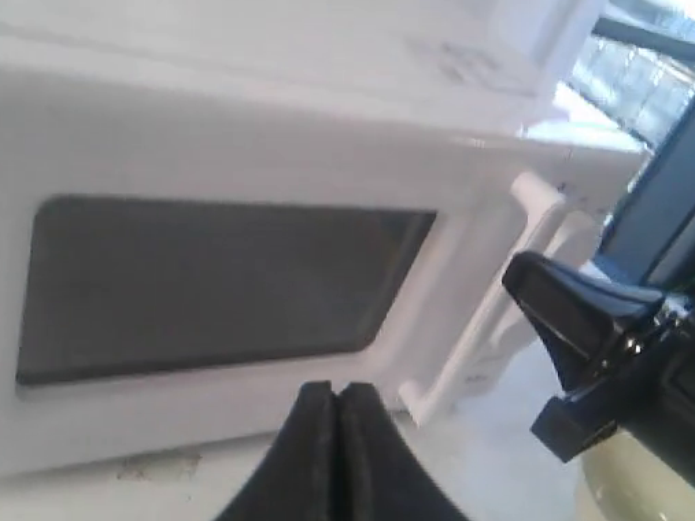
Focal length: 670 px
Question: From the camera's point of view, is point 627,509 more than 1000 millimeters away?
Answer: No

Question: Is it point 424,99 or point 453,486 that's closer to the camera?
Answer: Of point 453,486 and point 424,99, the one nearer the lens is point 424,99.

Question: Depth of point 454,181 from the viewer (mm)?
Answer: From the lens, point 454,181 is about 367 millimeters away.

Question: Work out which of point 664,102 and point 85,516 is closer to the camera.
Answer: Looking at point 664,102 and point 85,516, what sits nearer the lens is point 85,516.

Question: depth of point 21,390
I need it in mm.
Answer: From the viewpoint of this photo, point 21,390 is 333 millimeters away.

